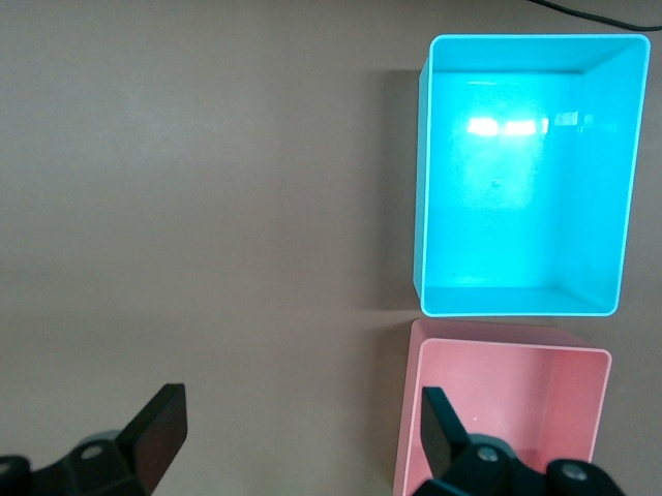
Q1. Does the spot at pixel (323, 190) lie beyond 0.3 metres of the camera?
(A) No
(B) Yes
A1. B

Q2. Distance of the spot at pixel (312, 87) from the lens?
(A) 0.24 metres
(B) 0.50 metres
(C) 0.35 metres
A2. B

Q3. For this image, is the spot at pixel (209, 421) less than 0.3 metres away from the camera?
(A) Yes
(B) No
A3. B

Q4. Work out how far the spot at pixel (644, 134) is from the camera's viewpoint.
(A) 0.34 metres
(B) 0.53 metres
(C) 0.21 metres
A4. B

Q5. What's the range from the camera to the spot at pixel (50, 378)?
(A) 0.16 metres
(B) 1.11 metres
(C) 0.58 metres
(D) 0.30 metres
A5. C

Q6. What's the range from the camera to the spot at pixel (523, 284)?
(A) 1.10 metres
(B) 0.56 metres
(C) 2.15 metres
A6. B

Q7. Give me the range from the camera to the spot at pixel (274, 336).
(A) 2.47 metres
(B) 5.21 metres
(C) 1.18 metres
(D) 0.56 metres
A7. D

